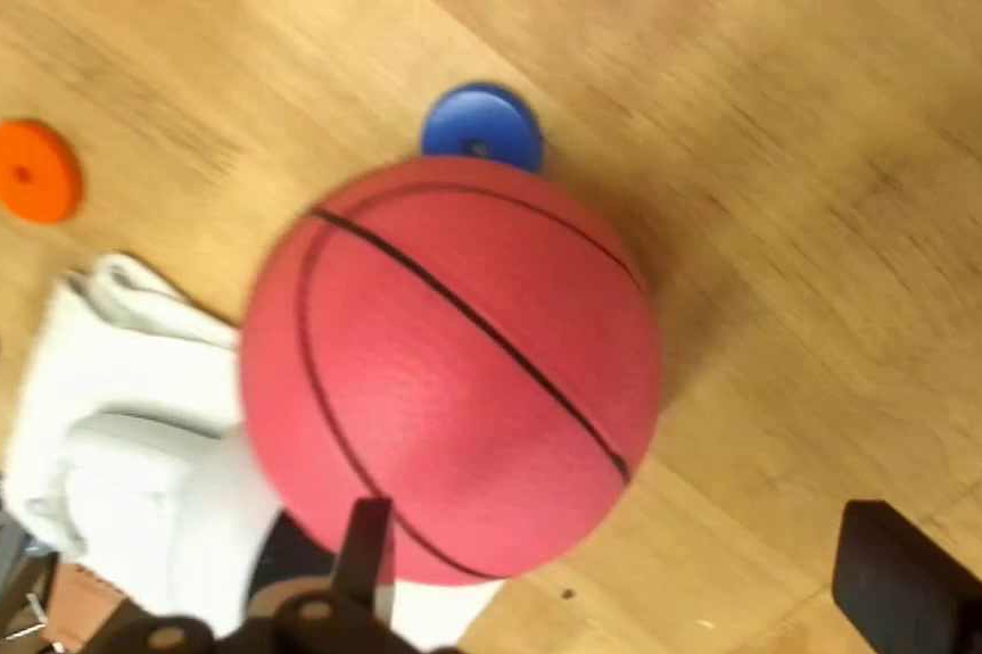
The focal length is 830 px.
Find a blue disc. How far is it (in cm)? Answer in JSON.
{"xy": [484, 123], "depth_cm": 24.5}
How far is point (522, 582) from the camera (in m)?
0.34
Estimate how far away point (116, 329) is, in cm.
31.4
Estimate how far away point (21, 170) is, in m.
0.30
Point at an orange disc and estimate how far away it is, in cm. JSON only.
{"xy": [32, 172], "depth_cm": 29.5}
